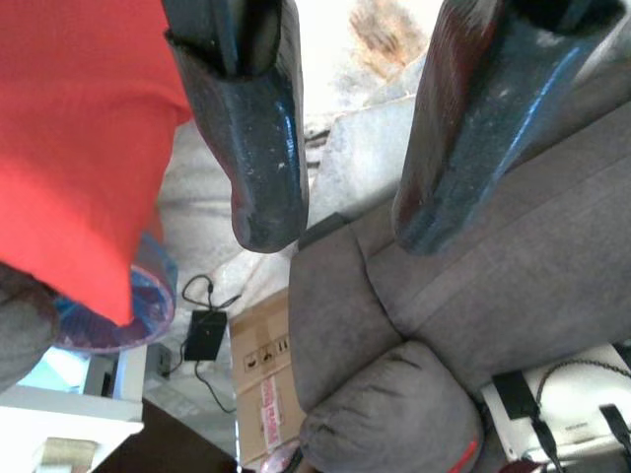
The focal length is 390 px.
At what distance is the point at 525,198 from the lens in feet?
2.204

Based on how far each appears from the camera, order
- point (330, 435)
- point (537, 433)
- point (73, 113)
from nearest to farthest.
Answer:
point (73, 113)
point (330, 435)
point (537, 433)

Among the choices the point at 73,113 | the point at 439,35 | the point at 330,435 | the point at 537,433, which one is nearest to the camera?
the point at 439,35

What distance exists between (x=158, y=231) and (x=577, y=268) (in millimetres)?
808

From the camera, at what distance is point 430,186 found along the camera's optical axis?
74mm

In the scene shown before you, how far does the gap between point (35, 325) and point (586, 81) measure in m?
1.099

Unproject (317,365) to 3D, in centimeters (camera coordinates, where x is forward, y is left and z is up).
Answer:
(73.5, 0.1, -23.6)

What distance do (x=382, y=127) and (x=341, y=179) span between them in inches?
6.06

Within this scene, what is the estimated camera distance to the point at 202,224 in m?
0.939

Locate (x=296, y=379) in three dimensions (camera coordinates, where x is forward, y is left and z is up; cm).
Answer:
(74.6, 4.3, -26.8)

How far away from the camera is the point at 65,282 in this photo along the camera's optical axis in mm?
353

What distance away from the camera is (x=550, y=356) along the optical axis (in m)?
0.789

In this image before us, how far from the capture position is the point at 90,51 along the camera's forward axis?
0.387 meters

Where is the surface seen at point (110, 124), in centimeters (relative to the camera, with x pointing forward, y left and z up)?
(39.8, 21.5, 12.0)

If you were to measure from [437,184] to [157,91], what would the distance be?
493mm

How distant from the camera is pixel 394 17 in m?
0.717

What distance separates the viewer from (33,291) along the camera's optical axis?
343mm

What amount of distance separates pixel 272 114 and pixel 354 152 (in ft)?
2.827

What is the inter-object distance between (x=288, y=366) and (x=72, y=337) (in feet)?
1.584

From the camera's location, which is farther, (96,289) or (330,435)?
(330,435)

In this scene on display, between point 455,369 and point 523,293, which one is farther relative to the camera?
point 455,369

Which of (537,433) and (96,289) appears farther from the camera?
(537,433)

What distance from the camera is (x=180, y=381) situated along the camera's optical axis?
1358 mm
